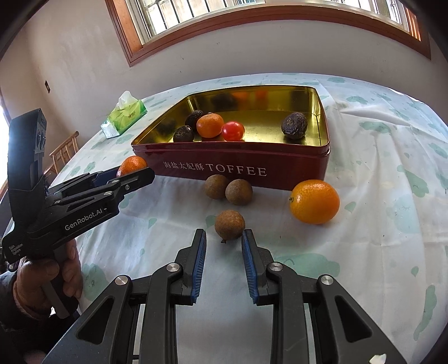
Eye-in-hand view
Depth estimate for the brown longan at (229, 224), please. (Unit: cm) Number only. Answer: 11.9
Depth estimate for the spot at (192, 309), please. (Unit: cm) Number only. Answer: 10.4
Depth estimate for the kumquat at (314, 202), please. (Unit: cm) Number only. Answer: 11.0
Depth estimate for the spot at (337, 170), please. (Unit: cm) Number only. Answer: 15.3
Depth estimate for the spot at (327, 272), please. (Unit: cm) Number only. Answer: 9.5
